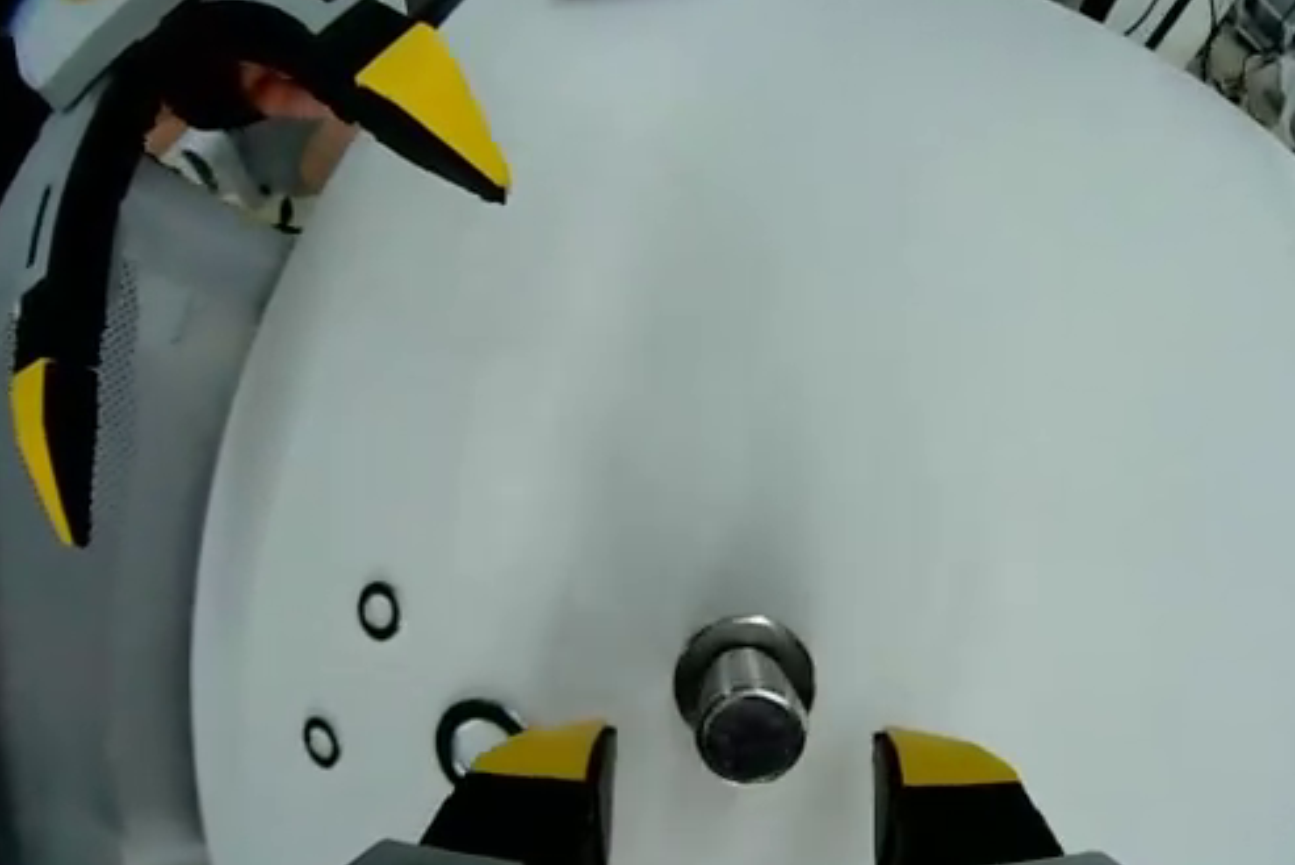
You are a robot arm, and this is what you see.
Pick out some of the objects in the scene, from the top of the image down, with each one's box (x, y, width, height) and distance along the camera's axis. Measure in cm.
- metal cylinder: [675, 615, 139, 168]; 8.9 cm
- black rubber ring: [436, 699, 89, 87]; 14.9 cm

